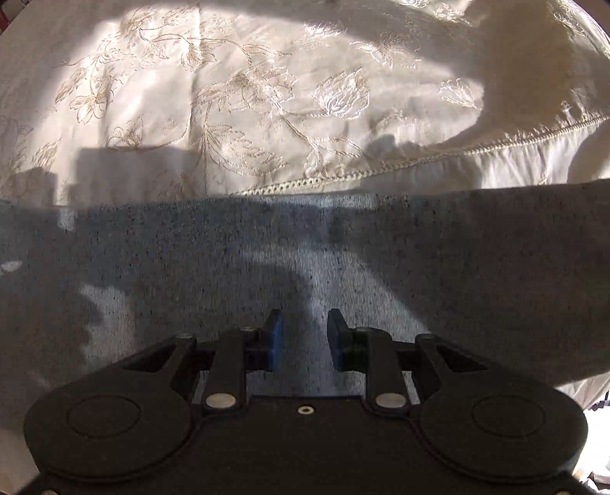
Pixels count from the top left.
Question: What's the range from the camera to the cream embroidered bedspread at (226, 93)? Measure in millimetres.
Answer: approximately 227 millimetres

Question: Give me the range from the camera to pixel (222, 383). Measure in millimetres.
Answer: approximately 67 millimetres

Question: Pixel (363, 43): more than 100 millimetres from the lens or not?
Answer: yes

